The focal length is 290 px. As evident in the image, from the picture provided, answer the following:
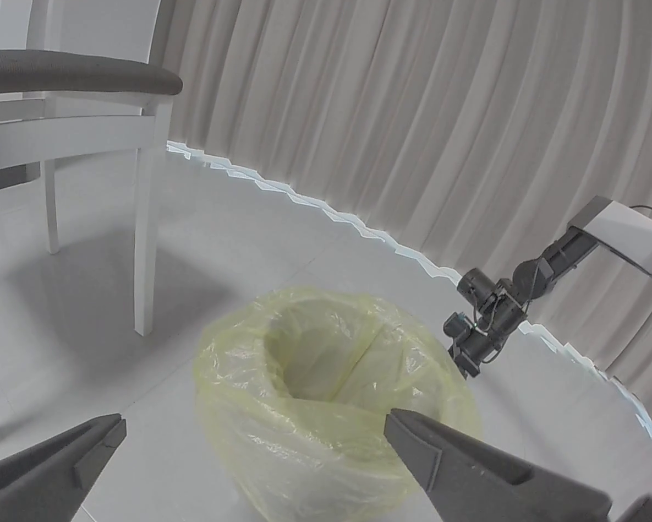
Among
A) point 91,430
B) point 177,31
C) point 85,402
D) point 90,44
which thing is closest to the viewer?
point 91,430

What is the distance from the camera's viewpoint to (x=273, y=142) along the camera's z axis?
1.51m

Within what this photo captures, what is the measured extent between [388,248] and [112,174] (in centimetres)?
134.9

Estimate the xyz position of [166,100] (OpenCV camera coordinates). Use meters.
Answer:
(-0.180, -0.200, 0.282)

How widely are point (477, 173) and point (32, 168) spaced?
80.20 inches

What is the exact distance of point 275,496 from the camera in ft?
0.59

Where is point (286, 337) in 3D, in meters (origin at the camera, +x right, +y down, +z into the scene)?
(-0.041, 0.083, 0.302)

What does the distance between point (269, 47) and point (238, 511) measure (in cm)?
185.7

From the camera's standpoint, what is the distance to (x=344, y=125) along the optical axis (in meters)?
1.41

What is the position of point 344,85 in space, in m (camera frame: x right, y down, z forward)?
(0.130, -0.859, 1.318)

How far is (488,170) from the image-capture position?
1.26 metres

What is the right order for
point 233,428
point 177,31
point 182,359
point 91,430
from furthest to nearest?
point 177,31
point 182,359
point 233,428
point 91,430

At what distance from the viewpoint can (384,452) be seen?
200 millimetres

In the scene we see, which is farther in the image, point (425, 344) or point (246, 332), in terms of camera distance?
point (425, 344)

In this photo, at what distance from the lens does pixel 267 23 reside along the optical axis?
1.30 m

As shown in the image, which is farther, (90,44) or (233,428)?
(90,44)

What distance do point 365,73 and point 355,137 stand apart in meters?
0.34

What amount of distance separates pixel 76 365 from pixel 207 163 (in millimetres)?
1583

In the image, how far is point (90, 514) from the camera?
18.5cm

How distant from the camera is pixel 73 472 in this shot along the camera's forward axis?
0.141 ft

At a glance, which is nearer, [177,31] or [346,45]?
[346,45]

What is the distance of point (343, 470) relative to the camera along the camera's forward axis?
7.04 inches

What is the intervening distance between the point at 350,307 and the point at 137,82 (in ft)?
1.17
